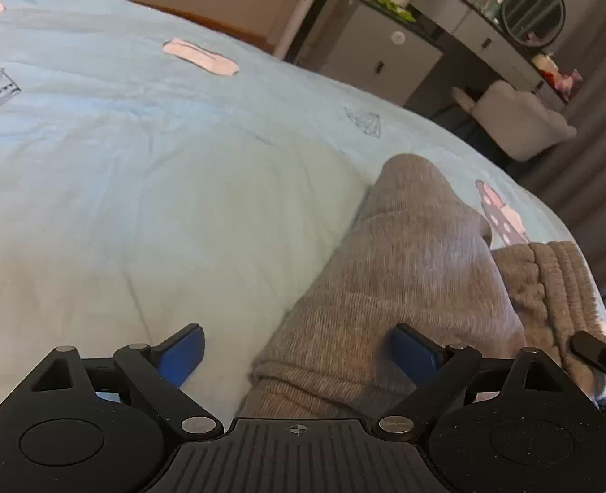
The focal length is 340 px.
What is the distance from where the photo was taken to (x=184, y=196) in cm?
18.7

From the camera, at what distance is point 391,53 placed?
114.6 centimetres

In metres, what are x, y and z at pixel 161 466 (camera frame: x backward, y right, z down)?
(-0.048, -0.026, 0.040)

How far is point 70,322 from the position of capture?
0.401 feet

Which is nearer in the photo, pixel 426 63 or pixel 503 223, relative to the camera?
pixel 503 223

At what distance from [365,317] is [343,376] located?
2.9cm

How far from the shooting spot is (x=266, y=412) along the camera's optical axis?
131 mm

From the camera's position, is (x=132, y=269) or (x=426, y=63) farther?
(x=426, y=63)

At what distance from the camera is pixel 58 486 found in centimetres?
3.5

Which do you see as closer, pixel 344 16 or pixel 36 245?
pixel 36 245

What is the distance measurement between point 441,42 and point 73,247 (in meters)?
1.500

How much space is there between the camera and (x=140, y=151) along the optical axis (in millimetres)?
188

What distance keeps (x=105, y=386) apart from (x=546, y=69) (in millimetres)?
2105

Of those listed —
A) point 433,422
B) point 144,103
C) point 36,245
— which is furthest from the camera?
point 144,103

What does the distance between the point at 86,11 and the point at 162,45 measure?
14.2 centimetres

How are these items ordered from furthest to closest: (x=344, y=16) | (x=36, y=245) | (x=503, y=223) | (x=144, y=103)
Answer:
1. (x=344, y=16)
2. (x=503, y=223)
3. (x=144, y=103)
4. (x=36, y=245)

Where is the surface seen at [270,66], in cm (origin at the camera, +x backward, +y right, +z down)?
(-32.5, -3.4, -19.2)

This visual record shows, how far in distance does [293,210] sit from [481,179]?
0.380 meters

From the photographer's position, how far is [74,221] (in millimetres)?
147

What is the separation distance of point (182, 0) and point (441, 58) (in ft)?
4.207

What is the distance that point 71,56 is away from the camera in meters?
0.210

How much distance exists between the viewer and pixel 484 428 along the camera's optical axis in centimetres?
5.5

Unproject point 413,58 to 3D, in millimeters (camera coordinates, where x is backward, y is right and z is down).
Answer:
(-1157, 445, -751)
